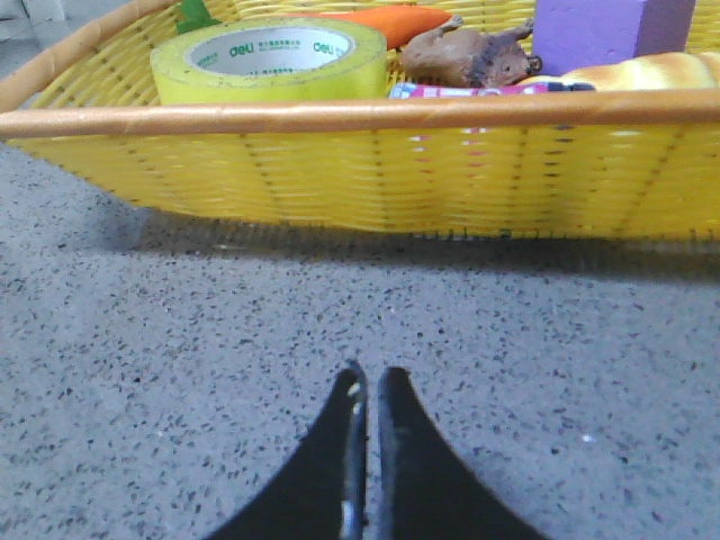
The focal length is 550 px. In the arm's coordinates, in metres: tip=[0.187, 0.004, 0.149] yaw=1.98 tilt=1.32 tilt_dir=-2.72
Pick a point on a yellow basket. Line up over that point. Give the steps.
Yellow basket: pixel (338, 170)
Spot straight below the gripper: (381, 517)
Error right in the picture ≈ -0.006 m
Error up in the picture ≈ 0.094 m
Picture right, in the arm's axes = (cos(yaw), sin(yaw)) = (cos(1.98), sin(1.98)) = (-0.398, 0.917)
Picture up, in the arm's axes = (-sin(yaw), cos(yaw)) = (-0.917, -0.398)
Move = error right × picture right + error up × picture up = -0.006 × (-0.398, 0.917) + 0.094 × (-0.917, -0.398) = (-0.084, -0.043) m
Target = tip + move = (0.187, 0.004) + (-0.084, -0.043) = (0.103, -0.039) m
Length of the move = √((-0.084)² + (-0.043)²) = 0.094 m
Lined up to begin with (within 0.02 m)? 0.094 ≥ 0.02, so no
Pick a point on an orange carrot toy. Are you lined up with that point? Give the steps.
Orange carrot toy: pixel (388, 20)
Spot straight below the gripper: (381, 517)
Error right in the picture ≈ 0.024 m
Error up in the picture ≈ 0.304 m
Picture right, in the arm's axes = (cos(yaw), sin(yaw)) = (cos(1.98), sin(1.98)) = (-0.398, 0.917)
Picture up, in the arm's axes = (-sin(yaw), cos(yaw)) = (-0.917, -0.398)
Move = error right × picture right + error up × picture up = 0.024 × (-0.398, 0.917) + 0.304 × (-0.917, -0.398) = (-0.288, -0.099) m
Target = tip + move = (0.187, 0.004) + (-0.288, -0.099) = (-0.101, -0.095) m
Length of the move = √((-0.288)² + (-0.099)²) = 0.305 m
Lined up (within 0.02 m)? 0.305 ≥ 0.02, so no
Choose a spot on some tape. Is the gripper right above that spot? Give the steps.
Tape: pixel (270, 59)
Spot straight below the gripper: (381, 517)
Error right in the picture ≈ -0.046 m
Error up in the picture ≈ 0.240 m
Picture right, in the arm's axes = (cos(yaw), sin(yaw)) = (cos(1.98), sin(1.98)) = (-0.398, 0.917)
Picture up, in the arm's axes = (-sin(yaw), cos(yaw)) = (-0.917, -0.398)
Move = error right × picture right + error up × picture up = -0.046 × (-0.398, 0.917) + 0.240 × (-0.917, -0.398) = (-0.202, -0.138) m
Target = tip + move = (0.187, 0.004) + (-0.202, -0.138) = (-0.015, -0.134) m
Length of the move = √((-0.202)² + (-0.138)²) = 0.245 m
Lined up (within 0.02 m)? 0.245 ≥ 0.02, so no
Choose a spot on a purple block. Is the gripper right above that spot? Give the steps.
Purple block: pixel (612, 27)
Spot straight below the gripper: (381, 517)
Error right in the picture ≈ 0.137 m
Error up in the picture ≈ 0.226 m
Picture right, in the arm's axes = (cos(yaw), sin(yaw)) = (cos(1.98), sin(1.98)) = (-0.398, 0.917)
Picture up, in the arm's axes = (-sin(yaw), cos(yaw)) = (-0.917, -0.398)
Move = error right × picture right + error up × picture up = 0.137 × (-0.398, 0.917) + 0.226 × (-0.917, -0.398) = (-0.262, 0.036) m
Target = tip + move = (0.187, 0.004) + (-0.262, 0.036) = (-0.075, 0.040) m
Length of the move = √((-0.262)² + 0.036²) = 0.264 m
Lined up (within 0.02 m)? 0.264 ≥ 0.02, so no
